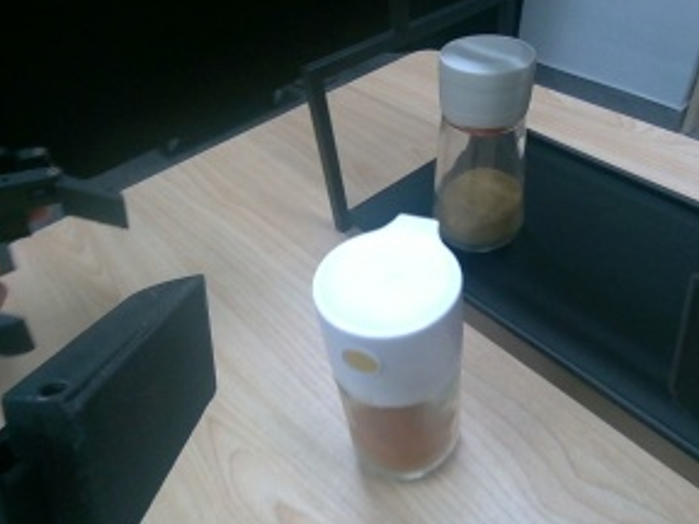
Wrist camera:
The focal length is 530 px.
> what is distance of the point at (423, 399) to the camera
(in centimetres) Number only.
23.7
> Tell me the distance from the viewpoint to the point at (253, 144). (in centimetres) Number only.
60.9
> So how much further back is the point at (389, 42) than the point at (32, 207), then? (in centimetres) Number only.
5.7
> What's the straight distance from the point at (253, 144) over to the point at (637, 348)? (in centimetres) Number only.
45.0
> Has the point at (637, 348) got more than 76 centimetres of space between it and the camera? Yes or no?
no
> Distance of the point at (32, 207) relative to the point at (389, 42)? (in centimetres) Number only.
27.0
